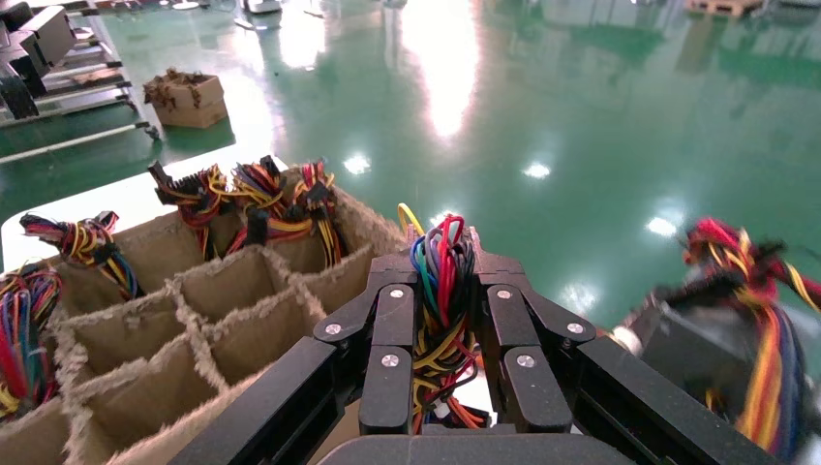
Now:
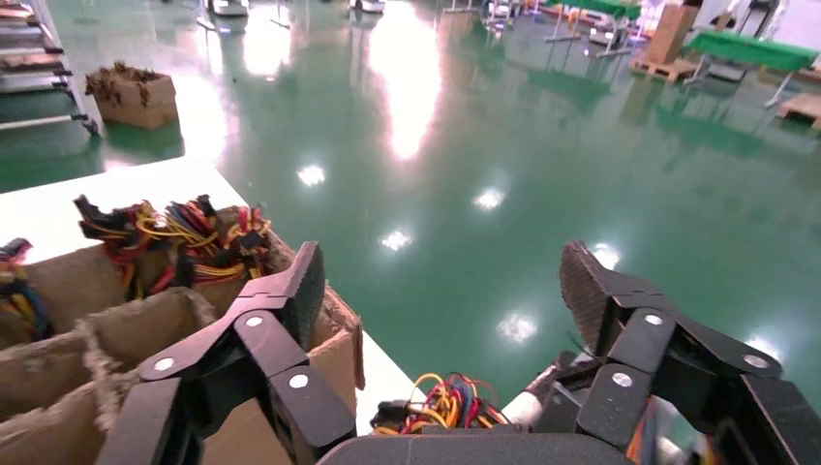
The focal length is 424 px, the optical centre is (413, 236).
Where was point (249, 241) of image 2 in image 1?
[315, 194]
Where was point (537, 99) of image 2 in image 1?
[583, 57]
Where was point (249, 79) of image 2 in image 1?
[289, 72]
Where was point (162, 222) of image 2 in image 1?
[230, 184]
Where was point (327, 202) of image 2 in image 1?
[378, 183]
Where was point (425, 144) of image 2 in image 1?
[469, 115]
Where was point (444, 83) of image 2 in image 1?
[483, 51]
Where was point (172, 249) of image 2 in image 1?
[242, 212]
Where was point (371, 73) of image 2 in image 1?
[406, 50]
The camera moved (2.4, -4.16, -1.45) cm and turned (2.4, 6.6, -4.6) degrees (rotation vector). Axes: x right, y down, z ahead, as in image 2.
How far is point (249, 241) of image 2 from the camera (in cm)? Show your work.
Same point in image 1: (315, 194)
Lens distortion: small
Without the rotation = (315, 194) rotated by (-2.4, -6.6, 4.6) degrees = (266, 201)
Parallax in y = 201 - 241 = -40 px
Pixels from centre = 201 - 236 = -35 px
Depth = (focal length * move down - pixels from centre * move ahead) / parallax = (424 * (-4.16) - (-35) * (-1.45)) / (-40) = (-1763.84 - 50.75) / (-40) = -1814.59 / (-40) = 45.4 cm
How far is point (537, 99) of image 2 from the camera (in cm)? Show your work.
Same point in image 1: (583, 57)
Lens distortion: small
Without the rotation = (583, 57) rotated by (-2.4, -6.6, 4.6) degrees = (539, 96)
Parallax in y = 96 - 99 = -3 px, too small to triangulate
Estimated depth: about 427.9 cm
